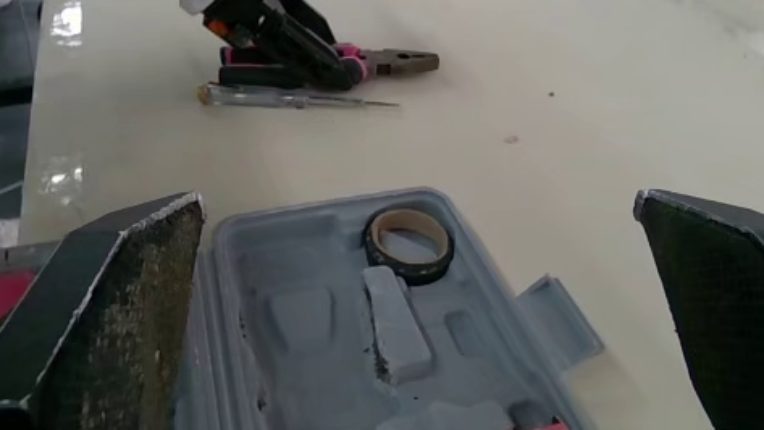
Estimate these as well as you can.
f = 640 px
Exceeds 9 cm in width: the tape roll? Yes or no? No.
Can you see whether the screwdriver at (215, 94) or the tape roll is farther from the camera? The screwdriver.
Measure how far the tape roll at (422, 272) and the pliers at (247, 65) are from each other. 20.2 cm.
